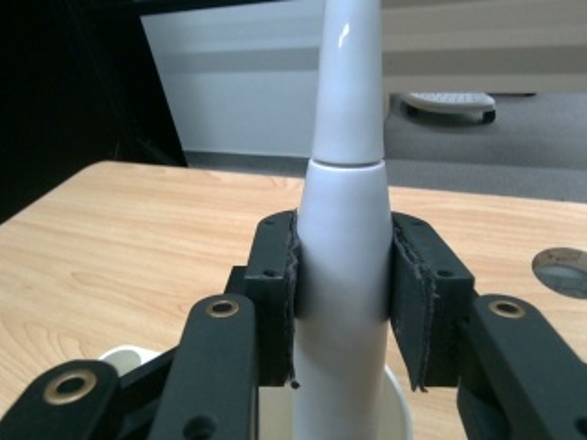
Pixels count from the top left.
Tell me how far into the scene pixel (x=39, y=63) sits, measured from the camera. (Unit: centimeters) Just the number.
122.1
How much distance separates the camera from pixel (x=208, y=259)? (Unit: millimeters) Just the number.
342
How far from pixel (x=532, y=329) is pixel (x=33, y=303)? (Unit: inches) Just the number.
14.8
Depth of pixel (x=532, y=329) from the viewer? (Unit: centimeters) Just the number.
6.3
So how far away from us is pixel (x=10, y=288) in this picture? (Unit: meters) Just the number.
0.356
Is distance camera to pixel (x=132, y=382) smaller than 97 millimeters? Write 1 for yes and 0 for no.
1
